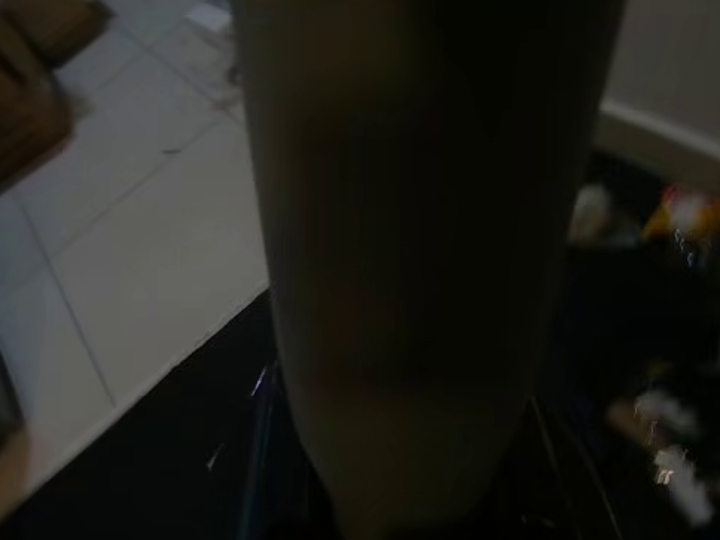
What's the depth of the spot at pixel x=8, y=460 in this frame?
Close to 967 millimeters.
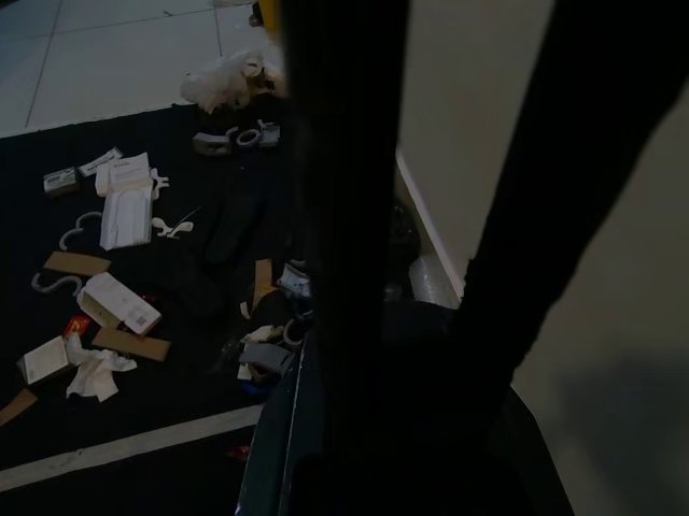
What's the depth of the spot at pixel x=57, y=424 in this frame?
Close to 675 millimeters.
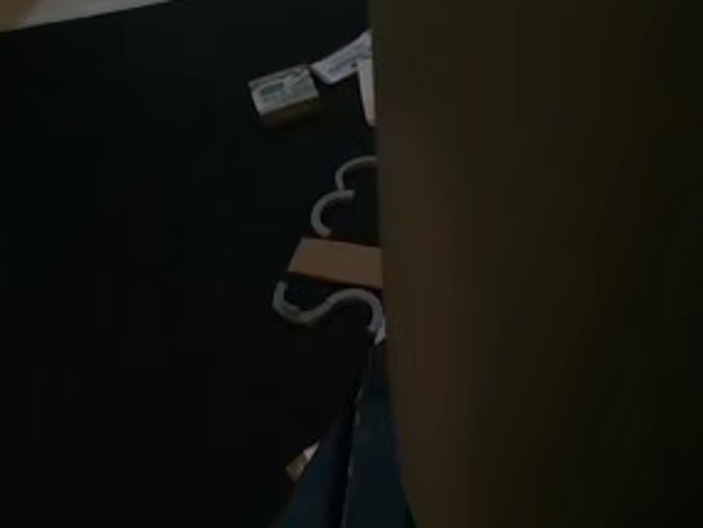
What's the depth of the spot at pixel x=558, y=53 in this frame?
Close to 49 millimeters.
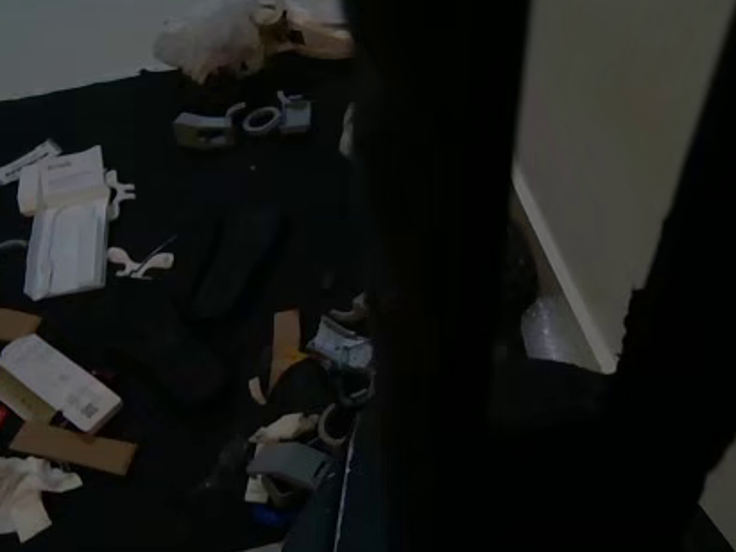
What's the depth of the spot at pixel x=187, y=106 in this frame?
Close to 1109 millimeters.
